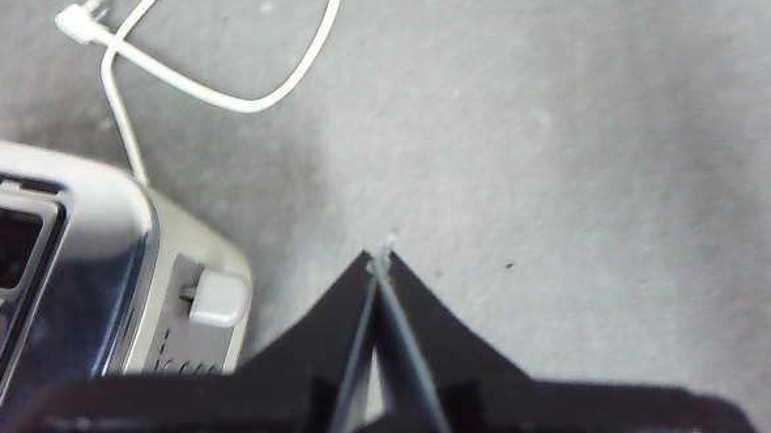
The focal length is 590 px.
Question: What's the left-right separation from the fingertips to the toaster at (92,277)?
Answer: That's 136 millimetres to the left.

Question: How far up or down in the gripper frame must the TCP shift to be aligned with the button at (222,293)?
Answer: Should be 109 millimetres down.

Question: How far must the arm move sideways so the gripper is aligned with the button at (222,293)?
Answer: Roughly 86 millimetres to the left.

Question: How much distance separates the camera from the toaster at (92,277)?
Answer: That's 273 millimetres.

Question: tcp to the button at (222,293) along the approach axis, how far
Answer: Around 144 millimetres to go.

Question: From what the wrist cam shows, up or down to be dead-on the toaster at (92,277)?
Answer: Head down to aim at the toaster at (92,277).

